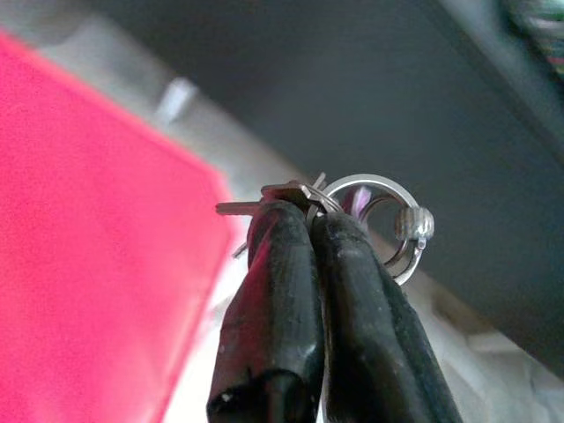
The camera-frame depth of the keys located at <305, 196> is 9 centimeters.
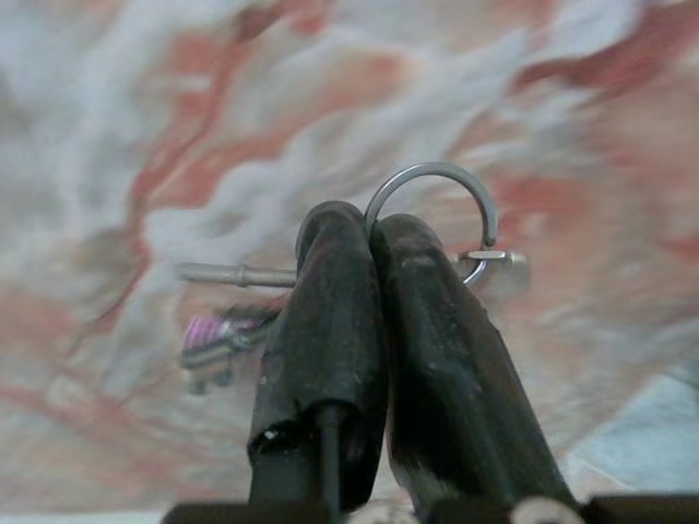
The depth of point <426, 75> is 14 centimeters.
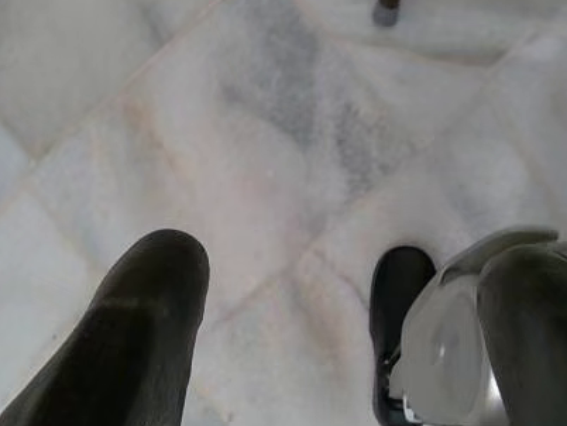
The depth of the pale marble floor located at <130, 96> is 65 centimeters.
